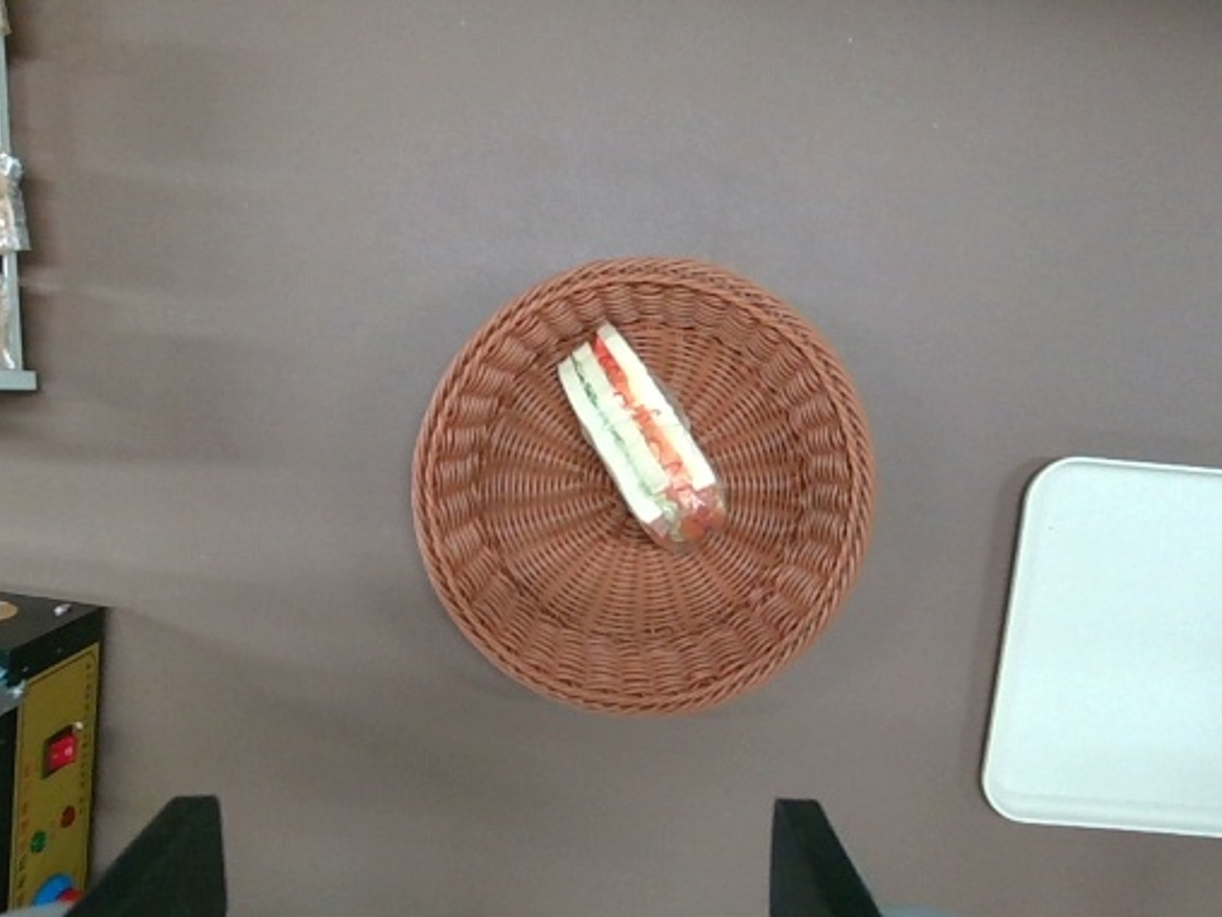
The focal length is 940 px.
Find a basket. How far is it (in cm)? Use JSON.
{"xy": [607, 622], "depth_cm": 64.8}
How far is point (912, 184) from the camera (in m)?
0.62
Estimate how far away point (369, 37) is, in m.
0.61
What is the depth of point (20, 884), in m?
0.58
